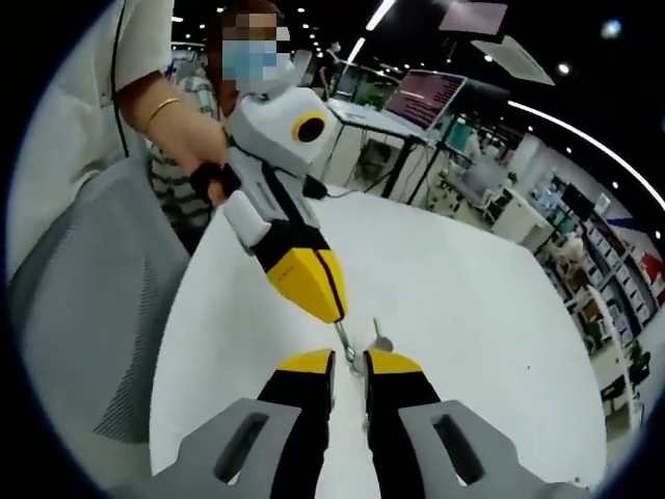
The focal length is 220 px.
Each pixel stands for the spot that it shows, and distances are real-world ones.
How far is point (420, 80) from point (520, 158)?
550.9 cm

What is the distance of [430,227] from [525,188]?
550.8 cm

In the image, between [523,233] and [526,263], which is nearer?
[526,263]

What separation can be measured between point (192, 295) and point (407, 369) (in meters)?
0.249

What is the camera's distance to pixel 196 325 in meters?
0.196

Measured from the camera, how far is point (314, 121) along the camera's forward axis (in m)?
0.139

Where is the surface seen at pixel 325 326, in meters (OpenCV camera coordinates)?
(-0.020, 0.086, 0.253)

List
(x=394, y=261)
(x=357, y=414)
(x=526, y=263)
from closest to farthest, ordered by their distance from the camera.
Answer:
(x=357, y=414) → (x=394, y=261) → (x=526, y=263)

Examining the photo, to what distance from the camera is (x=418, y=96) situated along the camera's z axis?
1.836 ft

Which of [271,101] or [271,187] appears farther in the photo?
[271,187]

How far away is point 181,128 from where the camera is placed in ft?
0.449

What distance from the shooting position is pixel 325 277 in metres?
0.128

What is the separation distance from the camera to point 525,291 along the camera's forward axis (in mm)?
487

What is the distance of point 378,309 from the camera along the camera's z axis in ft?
0.970

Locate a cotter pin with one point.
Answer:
[343,335]

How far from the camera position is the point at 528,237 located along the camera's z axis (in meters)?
2.774

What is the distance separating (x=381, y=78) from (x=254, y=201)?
18.519 feet

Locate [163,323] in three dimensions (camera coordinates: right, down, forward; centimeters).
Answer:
(-21.9, 8.5, 19.3)
